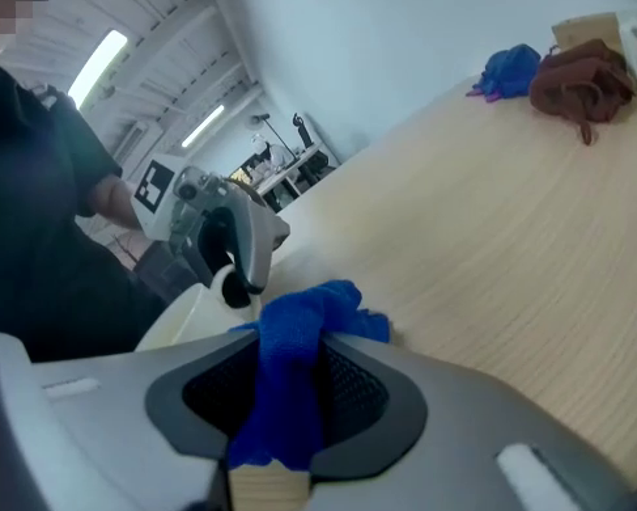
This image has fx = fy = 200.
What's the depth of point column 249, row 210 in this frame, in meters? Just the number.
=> 0.163
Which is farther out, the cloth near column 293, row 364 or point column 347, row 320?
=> point column 347, row 320
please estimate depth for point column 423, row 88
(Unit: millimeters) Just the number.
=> 638
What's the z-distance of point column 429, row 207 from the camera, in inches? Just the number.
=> 7.5
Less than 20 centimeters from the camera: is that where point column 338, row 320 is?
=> Yes.
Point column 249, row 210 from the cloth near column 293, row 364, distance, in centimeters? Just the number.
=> 12.8
